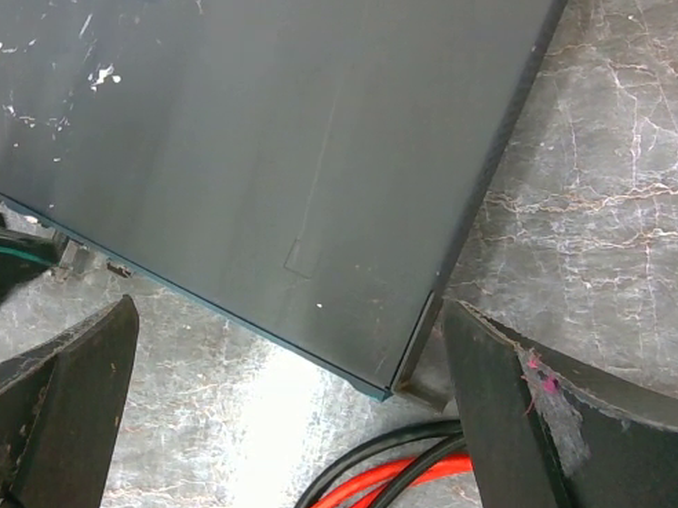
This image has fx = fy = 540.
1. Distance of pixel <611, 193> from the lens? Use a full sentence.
The camera is separated from pixel <611, 193> by 23.7 cm.
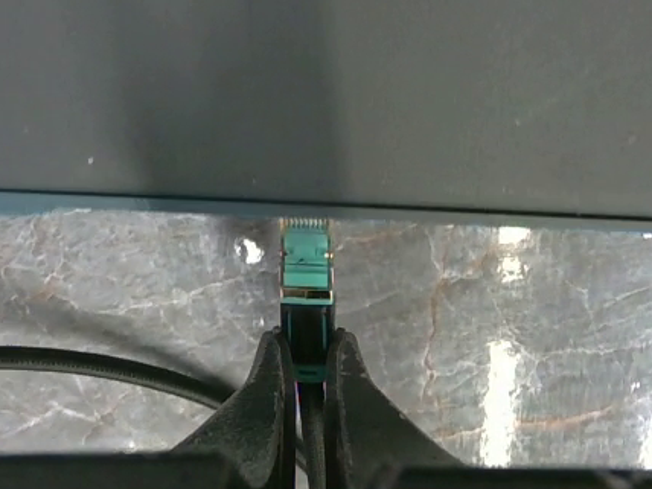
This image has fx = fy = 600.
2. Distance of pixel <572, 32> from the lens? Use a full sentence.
The camera is separated from pixel <572, 32> by 9.1 cm.
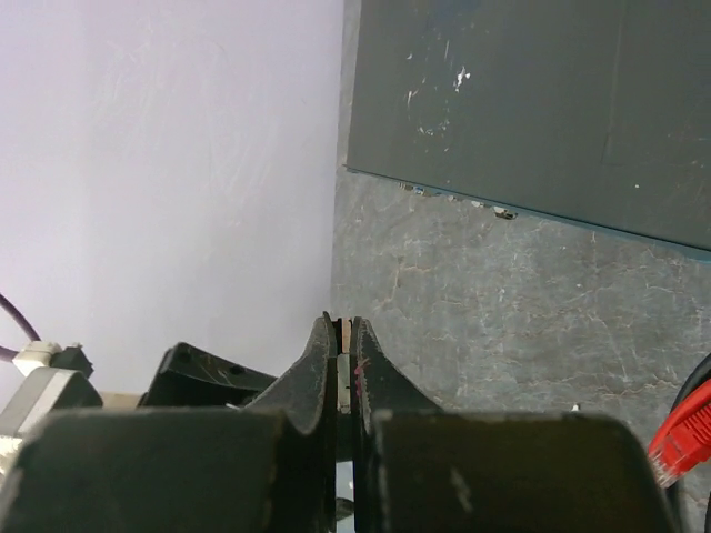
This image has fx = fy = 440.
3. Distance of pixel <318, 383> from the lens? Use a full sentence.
The camera is separated from pixel <318, 383> by 8.9 cm.
